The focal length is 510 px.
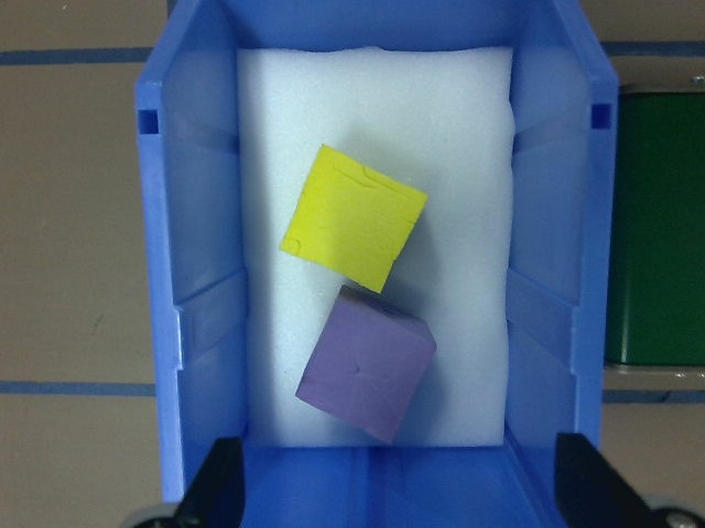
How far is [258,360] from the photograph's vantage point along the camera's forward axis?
338 millimetres

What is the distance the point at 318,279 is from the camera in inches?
13.04

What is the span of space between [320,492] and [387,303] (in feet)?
0.398

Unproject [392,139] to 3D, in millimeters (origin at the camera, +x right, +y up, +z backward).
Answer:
(22, 79, -319)

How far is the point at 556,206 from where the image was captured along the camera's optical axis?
0.246 meters

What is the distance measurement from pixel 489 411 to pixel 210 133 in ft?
0.803

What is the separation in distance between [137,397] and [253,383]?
0.108 m

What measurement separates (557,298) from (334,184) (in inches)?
4.85

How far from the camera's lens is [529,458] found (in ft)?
0.954

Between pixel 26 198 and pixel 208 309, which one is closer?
pixel 208 309

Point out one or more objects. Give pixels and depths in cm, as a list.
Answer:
- purple block [367, 364]: 27.4 cm
- blue bin [188, 276]: 24.8 cm
- yellow block [354, 217]: 26.6 cm

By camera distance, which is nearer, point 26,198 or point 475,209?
point 475,209

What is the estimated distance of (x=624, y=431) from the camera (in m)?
0.369

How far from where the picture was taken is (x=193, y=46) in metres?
0.252

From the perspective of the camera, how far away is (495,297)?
32.8 centimetres

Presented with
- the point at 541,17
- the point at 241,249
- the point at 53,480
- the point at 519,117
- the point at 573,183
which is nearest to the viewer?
the point at 573,183

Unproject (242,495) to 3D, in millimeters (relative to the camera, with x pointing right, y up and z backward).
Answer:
(-32, -64, -141)

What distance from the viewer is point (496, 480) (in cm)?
31.2
